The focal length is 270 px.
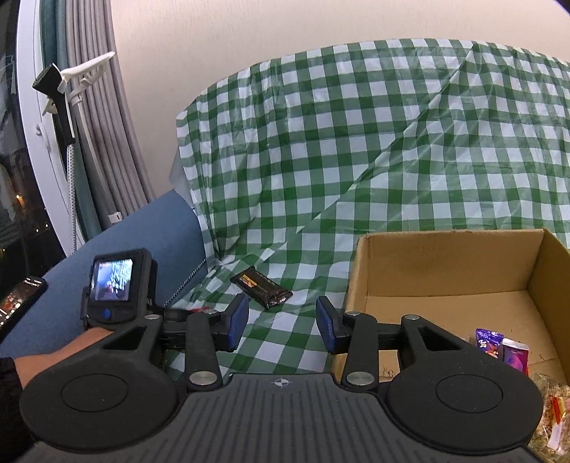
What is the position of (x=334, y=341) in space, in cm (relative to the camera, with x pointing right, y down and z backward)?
(1.9, 3.8, -9.2)

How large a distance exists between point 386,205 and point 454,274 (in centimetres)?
19.1

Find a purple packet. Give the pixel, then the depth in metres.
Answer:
(489, 342), 0.198 metres

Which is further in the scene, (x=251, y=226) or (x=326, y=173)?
(x=251, y=226)

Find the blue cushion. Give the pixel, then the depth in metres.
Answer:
(143, 232), 0.435 metres

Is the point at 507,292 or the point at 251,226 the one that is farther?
the point at 251,226

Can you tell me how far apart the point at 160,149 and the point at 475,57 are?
40.10 inches

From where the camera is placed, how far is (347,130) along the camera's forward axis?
499 millimetres

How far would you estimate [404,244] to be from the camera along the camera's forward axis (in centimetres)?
30.5

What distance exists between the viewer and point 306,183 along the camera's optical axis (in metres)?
0.55

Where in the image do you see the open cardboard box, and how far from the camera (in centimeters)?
[445,260], 29.6 centimeters

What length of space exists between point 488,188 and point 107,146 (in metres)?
1.09

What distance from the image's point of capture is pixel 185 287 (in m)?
0.48

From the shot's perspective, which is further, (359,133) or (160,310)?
(359,133)

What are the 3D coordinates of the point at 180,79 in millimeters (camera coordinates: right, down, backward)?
(-340, -531, -723)

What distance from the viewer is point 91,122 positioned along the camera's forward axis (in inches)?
26.42

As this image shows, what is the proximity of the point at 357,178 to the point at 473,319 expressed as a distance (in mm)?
340

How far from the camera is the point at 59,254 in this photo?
0.78 meters

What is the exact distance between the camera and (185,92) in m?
0.74

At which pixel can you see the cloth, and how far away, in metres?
[356, 142], 0.499 metres

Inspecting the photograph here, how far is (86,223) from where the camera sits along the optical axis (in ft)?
2.28
